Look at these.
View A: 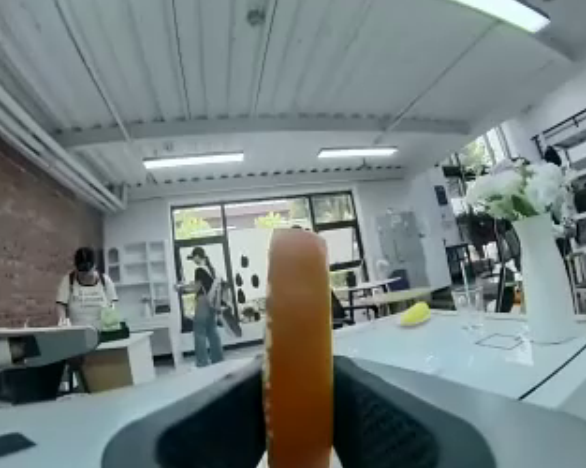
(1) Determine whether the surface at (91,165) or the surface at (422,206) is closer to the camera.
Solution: the surface at (91,165)
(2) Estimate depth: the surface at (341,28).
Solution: approximately 198 cm
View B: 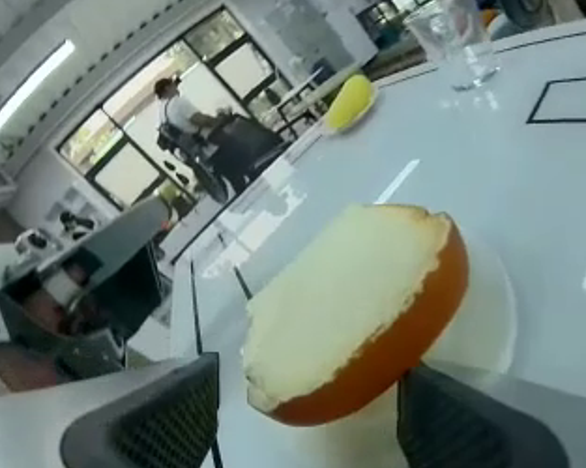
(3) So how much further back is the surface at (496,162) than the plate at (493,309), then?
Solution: approximately 6 cm
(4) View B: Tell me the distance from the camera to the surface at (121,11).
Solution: approximately 248 cm
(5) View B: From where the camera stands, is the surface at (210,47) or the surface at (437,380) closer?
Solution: the surface at (437,380)
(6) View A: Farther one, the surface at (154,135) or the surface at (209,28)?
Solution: the surface at (154,135)
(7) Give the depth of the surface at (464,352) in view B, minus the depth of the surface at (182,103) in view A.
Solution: -257 cm
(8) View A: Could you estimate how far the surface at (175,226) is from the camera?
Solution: approximately 466 cm
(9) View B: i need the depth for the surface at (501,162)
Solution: approximately 17 cm
